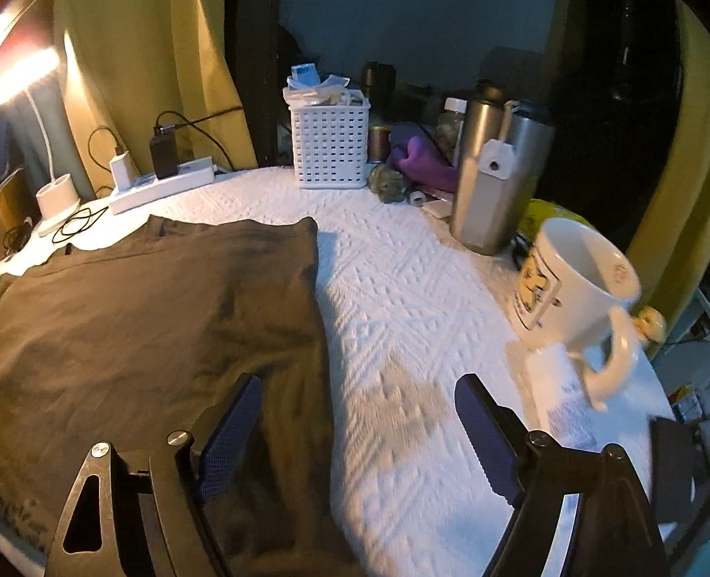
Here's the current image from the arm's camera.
Measure how far point (483,227) and the white basket seen at (330,149) are from each other. Reply in plain English.
=> The white basket seen at (330,149) lies at a distance from point (483,227) of about 0.210m.
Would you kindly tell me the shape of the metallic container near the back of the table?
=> It is roughly cylindrical.
Camera-to-mug seen at (576,289) range? Reply in plain English.
=> Measured from the camera, the mug seen at (576,289) is 0.150m away.
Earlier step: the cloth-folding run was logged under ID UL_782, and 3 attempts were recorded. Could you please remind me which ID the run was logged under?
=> UL_782
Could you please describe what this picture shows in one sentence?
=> A gripper is held over a table with a white textured cover, on which there are a dark cloth, a white mug, a metallic container, a white basket, a power strip and a lit lamp.
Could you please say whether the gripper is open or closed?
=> The gripper is open.
